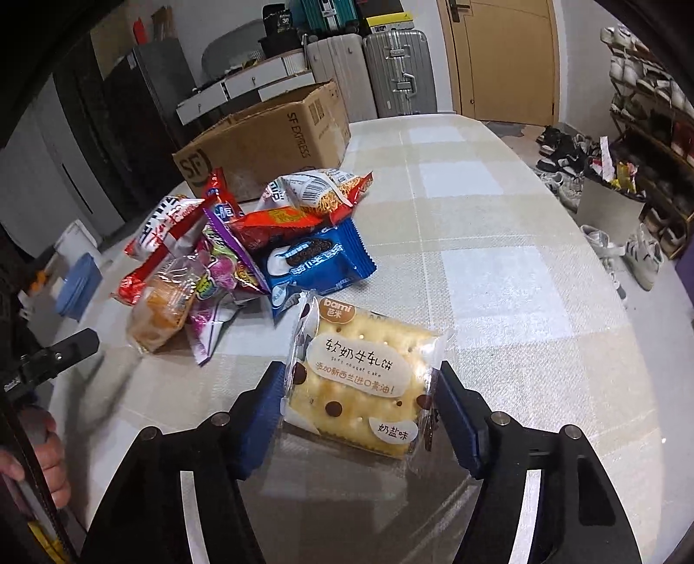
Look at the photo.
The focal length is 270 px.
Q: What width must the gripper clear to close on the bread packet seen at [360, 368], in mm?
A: Roughly 63 millimetres.
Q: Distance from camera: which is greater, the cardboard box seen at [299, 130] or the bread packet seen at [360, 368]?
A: The cardboard box.
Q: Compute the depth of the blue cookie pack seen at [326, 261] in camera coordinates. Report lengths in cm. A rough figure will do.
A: Roughly 18 centimetres.
